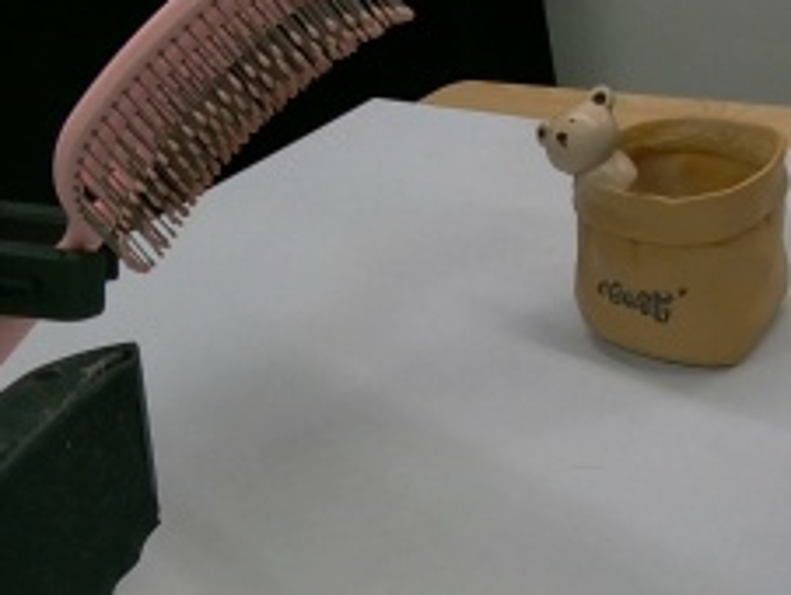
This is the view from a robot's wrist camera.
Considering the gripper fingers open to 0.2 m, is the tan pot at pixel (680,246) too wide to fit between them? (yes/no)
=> no
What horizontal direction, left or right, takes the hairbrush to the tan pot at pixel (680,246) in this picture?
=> right
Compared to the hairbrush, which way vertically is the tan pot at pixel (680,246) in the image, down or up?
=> down
